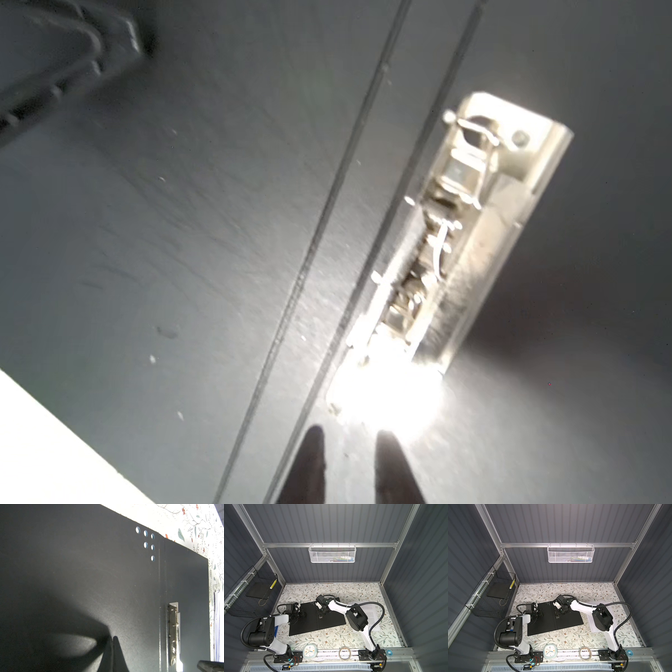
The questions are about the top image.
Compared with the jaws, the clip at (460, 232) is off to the right.
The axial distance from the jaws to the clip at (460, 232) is 0.03 m.
